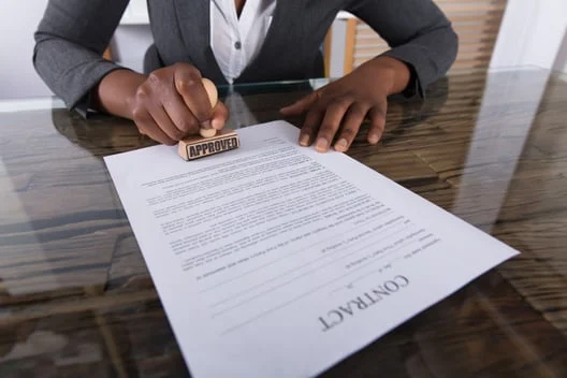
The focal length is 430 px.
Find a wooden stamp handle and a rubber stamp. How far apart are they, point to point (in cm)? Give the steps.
Wooden stamp handle: pixel (213, 104), depth ≈ 42.4 cm
Rubber stamp: pixel (208, 135), depth ≈ 43.0 cm
Difference across the image ≈ 3.0 cm
Depth difference = 43.0 − 42.4 = 0.6 cm
Straight-line distance = √(difference across the image² + depth difference²) = √(3.0² + 0.6²) = 3.1 cm
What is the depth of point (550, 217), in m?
0.341
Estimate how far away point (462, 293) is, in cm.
27.4
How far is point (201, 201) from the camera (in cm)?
35.2
